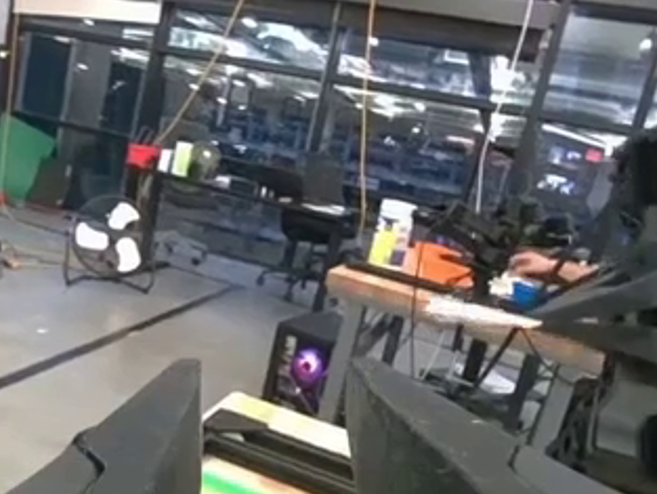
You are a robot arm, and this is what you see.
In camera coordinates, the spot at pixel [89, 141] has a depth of 17.0ft.
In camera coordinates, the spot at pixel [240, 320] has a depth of 14.1ft.
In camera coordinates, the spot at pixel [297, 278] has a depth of 16.7ft.
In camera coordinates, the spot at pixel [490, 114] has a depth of 15.0ft.
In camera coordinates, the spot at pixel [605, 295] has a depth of 1.1ft.
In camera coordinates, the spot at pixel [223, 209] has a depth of 16.7ft.
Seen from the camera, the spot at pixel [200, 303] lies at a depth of 14.7ft.
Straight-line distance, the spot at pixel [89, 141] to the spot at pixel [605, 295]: 17.5ft.
